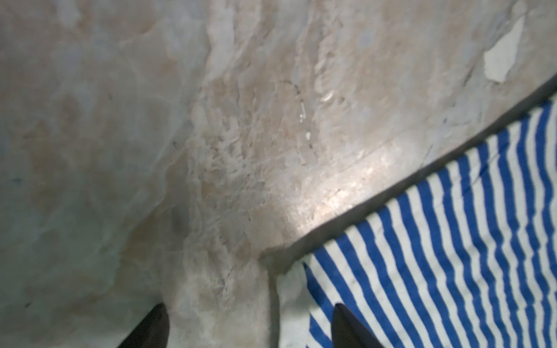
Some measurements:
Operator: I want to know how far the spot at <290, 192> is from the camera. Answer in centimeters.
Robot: 9.3 centimeters
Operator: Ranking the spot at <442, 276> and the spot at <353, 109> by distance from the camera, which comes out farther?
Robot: the spot at <442, 276>
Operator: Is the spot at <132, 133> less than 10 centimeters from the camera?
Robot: yes
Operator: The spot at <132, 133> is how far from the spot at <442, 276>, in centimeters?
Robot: 15.1 centimeters
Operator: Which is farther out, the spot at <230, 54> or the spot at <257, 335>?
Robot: the spot at <257, 335>
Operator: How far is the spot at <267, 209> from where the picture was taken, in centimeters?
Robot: 9.2 centimeters
